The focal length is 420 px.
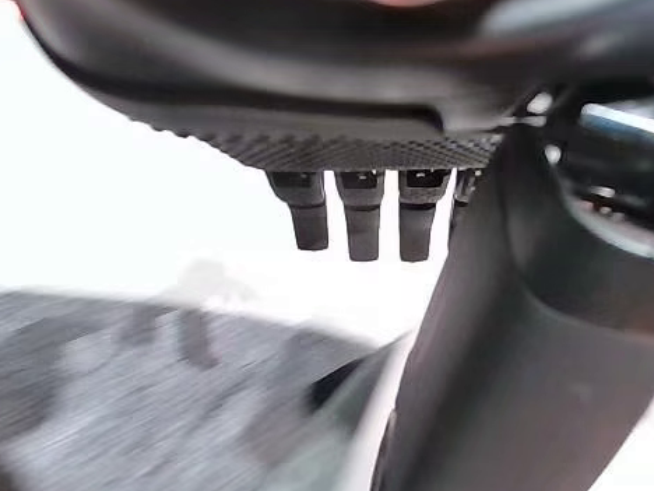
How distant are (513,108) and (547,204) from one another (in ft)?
0.048

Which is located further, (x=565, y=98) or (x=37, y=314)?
(x=37, y=314)

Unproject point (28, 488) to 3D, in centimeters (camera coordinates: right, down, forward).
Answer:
(-32.8, 27.0, 48.8)

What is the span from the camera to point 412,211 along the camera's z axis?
6.27 inches

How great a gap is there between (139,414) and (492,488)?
1.903 feet

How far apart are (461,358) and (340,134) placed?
0.124 feet

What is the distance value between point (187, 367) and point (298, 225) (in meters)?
0.494

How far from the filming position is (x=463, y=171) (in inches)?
4.24

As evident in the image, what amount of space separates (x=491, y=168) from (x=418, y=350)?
1.35 inches

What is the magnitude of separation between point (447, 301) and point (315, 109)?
1.32 inches

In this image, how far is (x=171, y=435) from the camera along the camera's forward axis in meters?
0.561

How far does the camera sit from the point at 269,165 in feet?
0.317

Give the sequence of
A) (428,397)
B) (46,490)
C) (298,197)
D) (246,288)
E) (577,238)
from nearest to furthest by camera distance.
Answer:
(577,238) → (428,397) → (298,197) → (46,490) → (246,288)

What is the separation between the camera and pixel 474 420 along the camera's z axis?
0.060m

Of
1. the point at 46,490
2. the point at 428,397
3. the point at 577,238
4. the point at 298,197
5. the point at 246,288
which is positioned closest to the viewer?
the point at 577,238

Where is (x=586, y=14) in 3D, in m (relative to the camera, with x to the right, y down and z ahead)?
(0.026, -0.023, 0.041)

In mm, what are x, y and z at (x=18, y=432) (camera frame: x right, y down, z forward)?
(-339, 209, 496)

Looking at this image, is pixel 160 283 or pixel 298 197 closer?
pixel 298 197

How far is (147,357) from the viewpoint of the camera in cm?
57.3

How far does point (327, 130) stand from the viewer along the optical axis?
6.4 centimetres

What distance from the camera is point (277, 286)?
2.253ft

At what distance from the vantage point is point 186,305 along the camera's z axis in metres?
0.611

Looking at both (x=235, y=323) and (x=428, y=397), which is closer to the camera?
(x=428, y=397)
